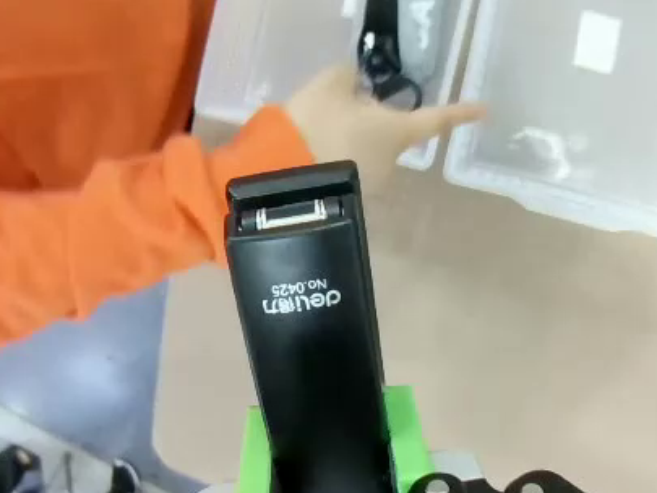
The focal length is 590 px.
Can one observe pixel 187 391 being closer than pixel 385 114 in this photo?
No

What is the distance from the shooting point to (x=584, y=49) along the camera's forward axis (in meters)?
0.47

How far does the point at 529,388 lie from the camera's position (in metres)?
0.54

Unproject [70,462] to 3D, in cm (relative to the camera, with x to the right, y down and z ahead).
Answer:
(-96.9, 80.9, 196.7)

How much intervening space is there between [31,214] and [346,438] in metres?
0.29

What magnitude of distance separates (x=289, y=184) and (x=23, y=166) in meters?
0.42

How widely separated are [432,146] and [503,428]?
29.4 centimetres

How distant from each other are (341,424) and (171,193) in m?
0.23

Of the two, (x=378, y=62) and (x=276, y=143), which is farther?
(x=378, y=62)

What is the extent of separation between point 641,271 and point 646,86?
0.17m

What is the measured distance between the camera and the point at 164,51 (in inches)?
21.46

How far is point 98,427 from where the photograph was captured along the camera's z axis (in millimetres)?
1883

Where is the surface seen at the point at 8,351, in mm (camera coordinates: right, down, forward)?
(-1194, 385, 1959)

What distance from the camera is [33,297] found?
33.3 cm

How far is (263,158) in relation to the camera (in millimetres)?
324

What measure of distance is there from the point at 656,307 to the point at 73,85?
56.1cm

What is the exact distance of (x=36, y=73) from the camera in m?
0.42

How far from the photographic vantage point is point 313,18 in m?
0.53

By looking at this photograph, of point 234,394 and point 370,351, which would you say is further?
point 234,394

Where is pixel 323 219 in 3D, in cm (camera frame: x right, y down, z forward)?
(-0.1, -0.5, 11.7)

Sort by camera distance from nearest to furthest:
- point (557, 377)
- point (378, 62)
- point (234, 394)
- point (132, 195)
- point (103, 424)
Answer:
point (132, 195) < point (378, 62) < point (557, 377) < point (234, 394) < point (103, 424)

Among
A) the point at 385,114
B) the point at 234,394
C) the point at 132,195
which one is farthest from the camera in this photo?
the point at 234,394

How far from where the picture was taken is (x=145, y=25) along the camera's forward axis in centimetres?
51.3
